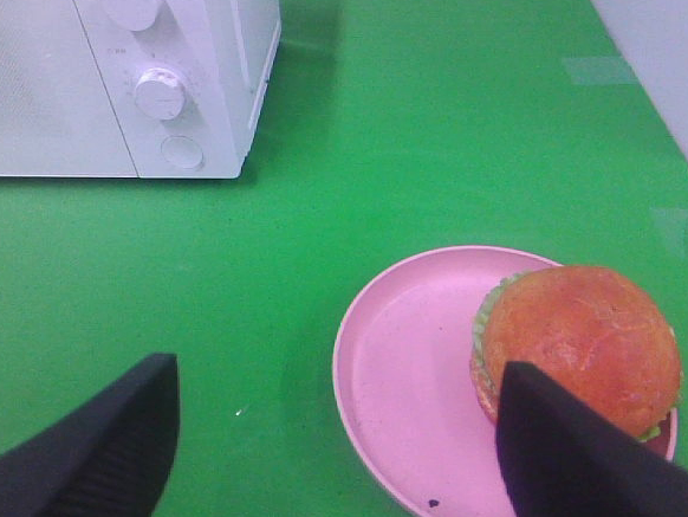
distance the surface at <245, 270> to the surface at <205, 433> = 14 centimetres.
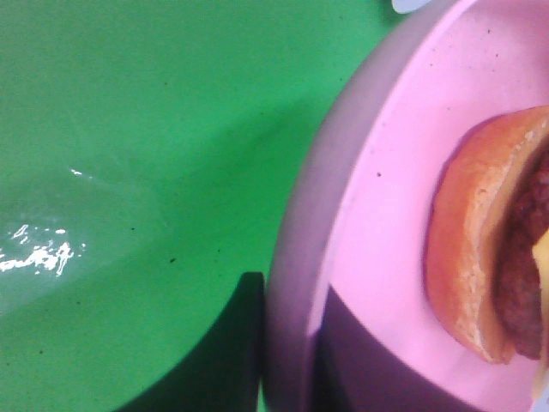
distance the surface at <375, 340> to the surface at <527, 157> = 10 centimetres.
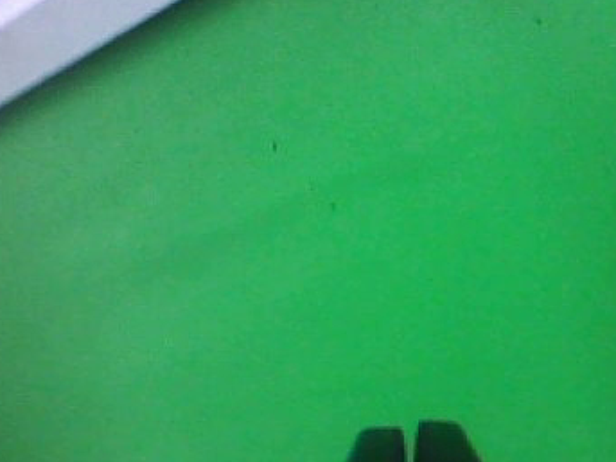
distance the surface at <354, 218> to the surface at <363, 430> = 6 centimetres.
